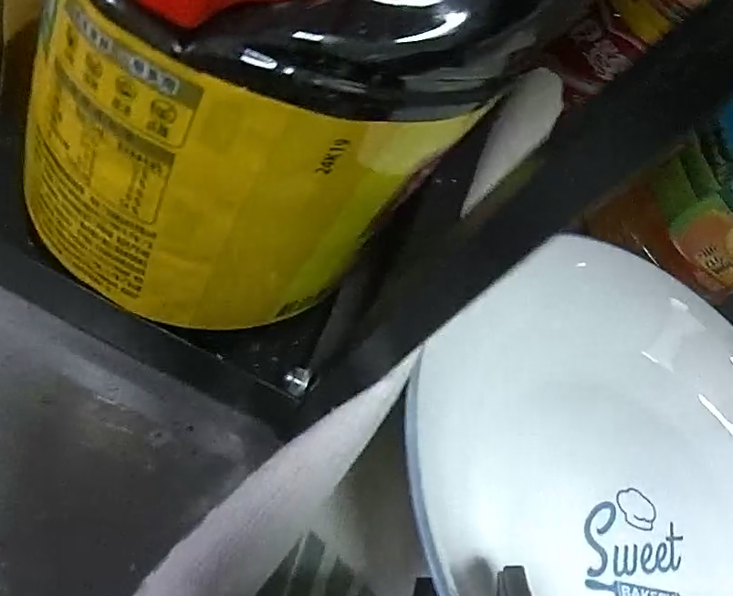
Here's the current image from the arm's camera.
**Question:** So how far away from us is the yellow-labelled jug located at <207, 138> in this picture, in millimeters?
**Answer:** Roughly 107 millimeters.

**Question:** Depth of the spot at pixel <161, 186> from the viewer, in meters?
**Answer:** 0.117 meters.

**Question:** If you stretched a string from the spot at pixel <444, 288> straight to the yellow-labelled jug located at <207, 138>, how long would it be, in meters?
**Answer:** I'd say 0.048 meters.

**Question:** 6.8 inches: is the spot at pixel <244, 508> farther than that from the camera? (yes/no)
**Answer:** no

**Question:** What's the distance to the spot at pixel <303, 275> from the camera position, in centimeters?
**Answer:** Roughly 14.5 centimeters from the viewpoint.

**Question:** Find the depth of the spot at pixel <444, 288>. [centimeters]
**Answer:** Somewhere near 11.8 centimeters.

